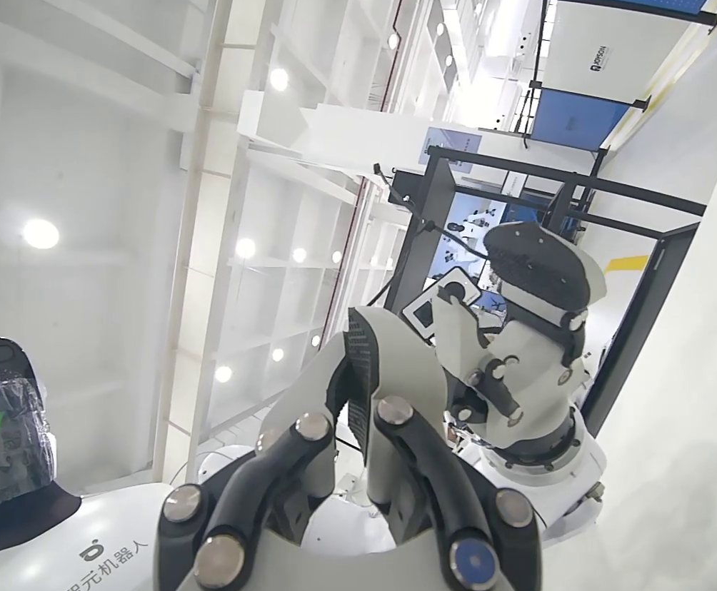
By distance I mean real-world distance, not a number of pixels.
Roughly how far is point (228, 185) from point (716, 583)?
3.44m

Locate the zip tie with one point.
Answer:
(378,170)

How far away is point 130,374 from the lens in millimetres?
3432

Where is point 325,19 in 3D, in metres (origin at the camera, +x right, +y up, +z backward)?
(-0.367, 2.965, -3.705)

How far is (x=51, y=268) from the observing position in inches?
101.49

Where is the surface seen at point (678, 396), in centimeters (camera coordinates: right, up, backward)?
(33.8, -10.8, -33.6)

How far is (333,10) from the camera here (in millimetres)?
3698

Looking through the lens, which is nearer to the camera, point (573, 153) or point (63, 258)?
point (63, 258)

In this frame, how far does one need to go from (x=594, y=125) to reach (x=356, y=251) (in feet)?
10.72

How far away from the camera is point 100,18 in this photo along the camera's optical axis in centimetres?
231.5

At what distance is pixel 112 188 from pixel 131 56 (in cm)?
102.8

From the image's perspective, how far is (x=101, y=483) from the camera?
3.46 meters

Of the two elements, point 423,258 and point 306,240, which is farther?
point 306,240

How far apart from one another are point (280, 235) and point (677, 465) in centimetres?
421.4

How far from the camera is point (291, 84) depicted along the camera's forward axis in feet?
11.68

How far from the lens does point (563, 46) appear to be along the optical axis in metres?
2.32

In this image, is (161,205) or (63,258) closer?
(63,258)

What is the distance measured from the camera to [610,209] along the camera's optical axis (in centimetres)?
246.5
